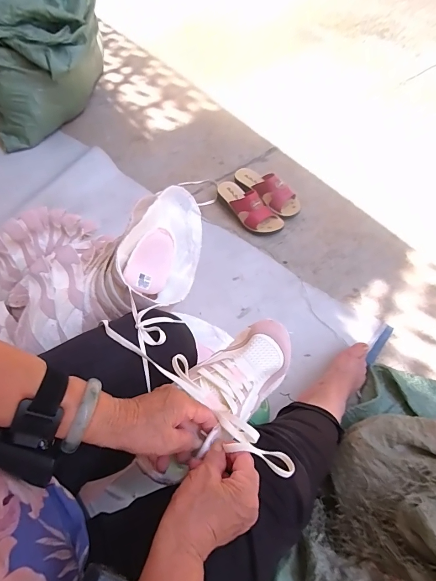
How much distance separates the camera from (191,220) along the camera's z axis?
59.9 cm

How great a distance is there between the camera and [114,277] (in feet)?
1.672

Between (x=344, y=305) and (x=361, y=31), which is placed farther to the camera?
(x=361, y=31)

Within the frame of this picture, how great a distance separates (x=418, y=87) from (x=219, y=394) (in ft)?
5.073

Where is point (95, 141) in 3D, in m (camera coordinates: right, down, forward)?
(-0.430, -0.519, 1.190)

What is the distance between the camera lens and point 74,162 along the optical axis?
1.110 meters

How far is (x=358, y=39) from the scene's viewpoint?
5.064 feet

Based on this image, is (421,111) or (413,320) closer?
(413,320)

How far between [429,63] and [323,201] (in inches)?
35.42

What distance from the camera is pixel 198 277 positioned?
883 mm

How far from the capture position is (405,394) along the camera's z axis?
73.4cm

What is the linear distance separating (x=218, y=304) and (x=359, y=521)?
49.8 cm

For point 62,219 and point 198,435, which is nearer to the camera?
point 198,435

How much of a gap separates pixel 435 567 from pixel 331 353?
391 millimetres

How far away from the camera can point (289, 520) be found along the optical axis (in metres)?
0.348

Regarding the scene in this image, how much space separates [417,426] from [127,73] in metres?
1.545

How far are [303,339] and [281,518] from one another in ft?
1.602

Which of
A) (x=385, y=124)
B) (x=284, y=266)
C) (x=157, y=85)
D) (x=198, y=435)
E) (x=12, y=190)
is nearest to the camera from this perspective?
(x=198, y=435)

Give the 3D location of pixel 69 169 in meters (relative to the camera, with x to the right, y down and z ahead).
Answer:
(-0.479, -0.386, 1.081)

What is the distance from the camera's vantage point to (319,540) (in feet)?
1.786

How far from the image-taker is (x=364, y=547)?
0.519 metres

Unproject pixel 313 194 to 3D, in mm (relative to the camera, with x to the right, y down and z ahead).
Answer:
(277, -282, 1064)

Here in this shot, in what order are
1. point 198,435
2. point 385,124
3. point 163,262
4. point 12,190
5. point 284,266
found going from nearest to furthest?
point 198,435, point 163,262, point 284,266, point 12,190, point 385,124
